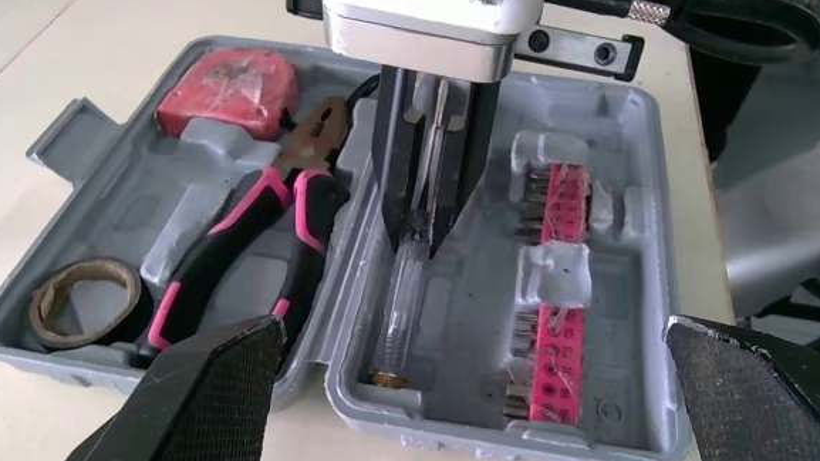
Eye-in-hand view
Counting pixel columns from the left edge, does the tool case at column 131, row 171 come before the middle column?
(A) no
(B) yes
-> (B)
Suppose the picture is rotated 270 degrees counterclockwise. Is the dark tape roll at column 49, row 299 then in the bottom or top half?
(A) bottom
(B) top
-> (B)
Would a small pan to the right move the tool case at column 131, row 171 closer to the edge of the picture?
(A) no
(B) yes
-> (B)
